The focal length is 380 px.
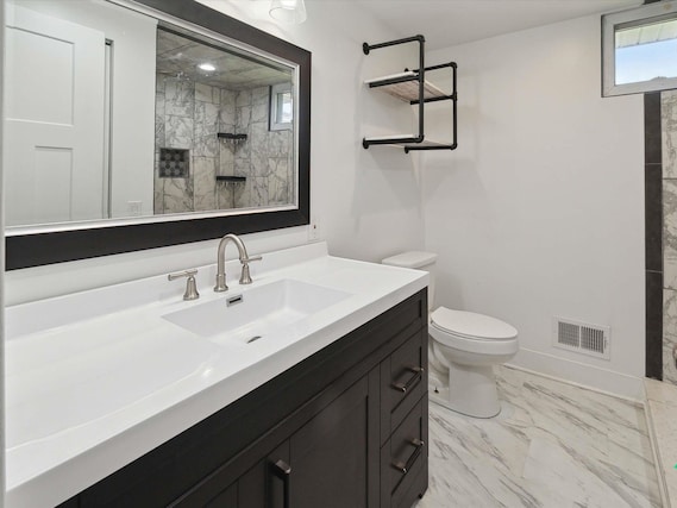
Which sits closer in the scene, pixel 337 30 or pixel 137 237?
pixel 137 237

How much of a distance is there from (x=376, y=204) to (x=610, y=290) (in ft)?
4.99

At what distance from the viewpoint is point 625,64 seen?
216 centimetres

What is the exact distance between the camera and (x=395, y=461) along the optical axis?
4.28ft

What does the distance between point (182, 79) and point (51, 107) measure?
419mm

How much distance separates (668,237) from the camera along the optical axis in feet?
6.83

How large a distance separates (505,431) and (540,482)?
35 cm

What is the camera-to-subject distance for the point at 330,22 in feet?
6.30

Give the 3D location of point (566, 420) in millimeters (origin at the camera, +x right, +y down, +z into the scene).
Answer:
(1245, 907, 2040)

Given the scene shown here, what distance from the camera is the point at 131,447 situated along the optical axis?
57 cm

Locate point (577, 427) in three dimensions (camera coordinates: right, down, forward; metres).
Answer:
(1.26, 0.92, 1.98)

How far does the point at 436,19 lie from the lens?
2.32m

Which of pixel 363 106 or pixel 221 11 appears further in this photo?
pixel 363 106

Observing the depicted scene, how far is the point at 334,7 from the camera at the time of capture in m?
1.95

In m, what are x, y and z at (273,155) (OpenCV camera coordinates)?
(-0.28, -0.42, 1.65)

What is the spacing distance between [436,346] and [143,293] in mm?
1815

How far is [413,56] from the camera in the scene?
8.71ft

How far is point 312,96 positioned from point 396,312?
1.13 meters

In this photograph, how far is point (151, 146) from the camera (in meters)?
1.24

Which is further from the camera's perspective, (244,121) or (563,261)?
(563,261)

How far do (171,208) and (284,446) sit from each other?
85 centimetres

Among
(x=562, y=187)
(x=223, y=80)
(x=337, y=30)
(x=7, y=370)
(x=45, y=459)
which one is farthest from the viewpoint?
(x=562, y=187)

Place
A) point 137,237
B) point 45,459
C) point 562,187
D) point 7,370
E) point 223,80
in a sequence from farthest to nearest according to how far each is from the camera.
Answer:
point 562,187 > point 223,80 > point 137,237 > point 7,370 > point 45,459
